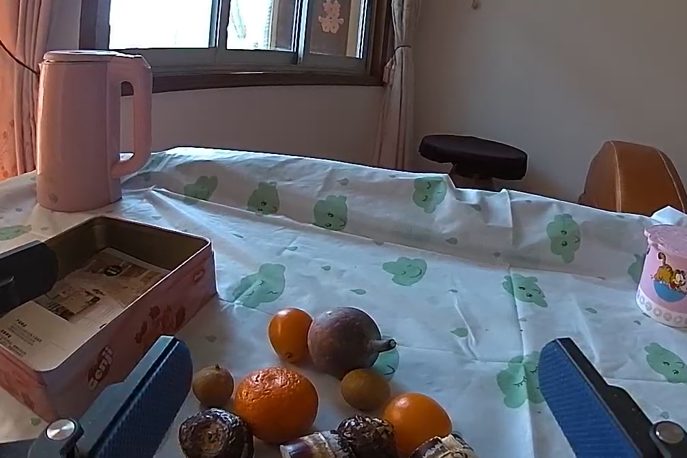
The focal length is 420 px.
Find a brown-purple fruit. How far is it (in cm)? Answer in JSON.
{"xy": [345, 341], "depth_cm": 25.0}
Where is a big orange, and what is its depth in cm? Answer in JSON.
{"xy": [274, 400], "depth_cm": 20.1}
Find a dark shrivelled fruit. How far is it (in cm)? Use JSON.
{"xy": [217, 440], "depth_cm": 18.0}
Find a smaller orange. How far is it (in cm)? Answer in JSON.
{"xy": [289, 329], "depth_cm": 27.4}
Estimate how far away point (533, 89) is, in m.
2.292
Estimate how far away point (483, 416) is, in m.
0.239
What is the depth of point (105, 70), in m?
0.446
